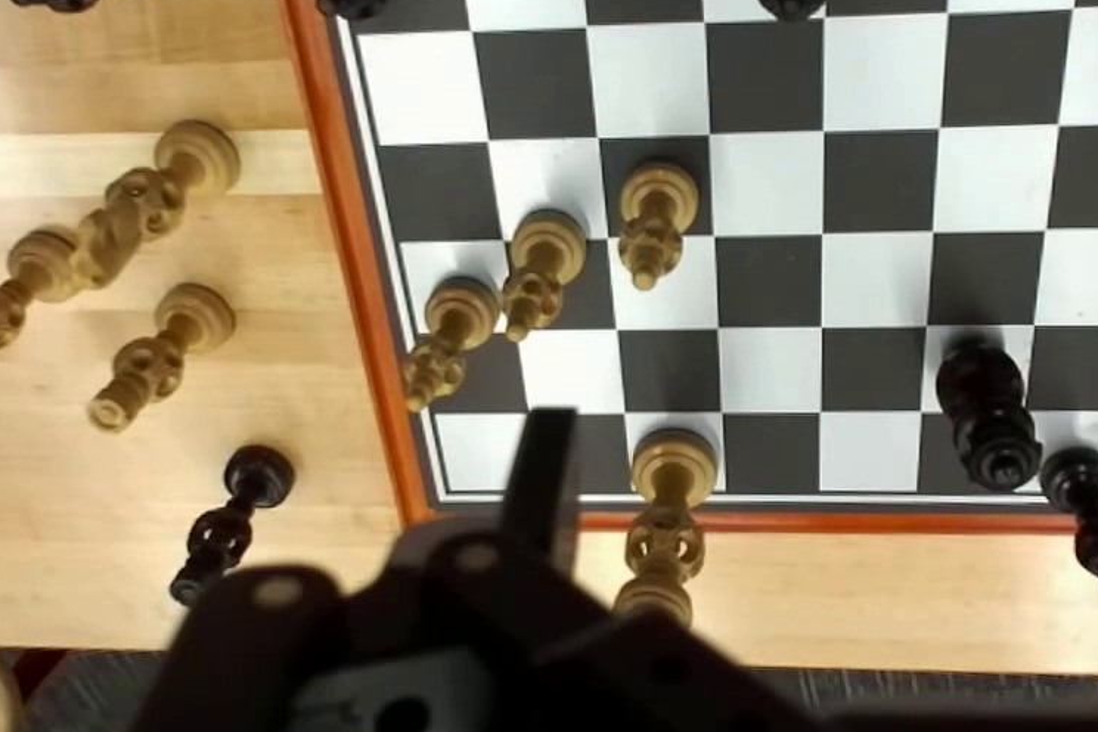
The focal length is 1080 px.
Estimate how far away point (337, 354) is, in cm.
46.4
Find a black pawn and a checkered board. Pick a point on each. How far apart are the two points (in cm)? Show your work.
Black pawn: pixel (257, 477), depth ≈ 48.7 cm
Checkered board: pixel (939, 142), depth ≈ 37.7 cm
Difference across the image ≈ 31.0 cm
Depth difference = 48.7 − 37.7 = 11.0 cm
Distance = √(difference across the image² + depth difference²) = √(31.0² + 11.0²) = 32.9 cm
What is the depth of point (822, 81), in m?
0.369
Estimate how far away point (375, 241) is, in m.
0.412
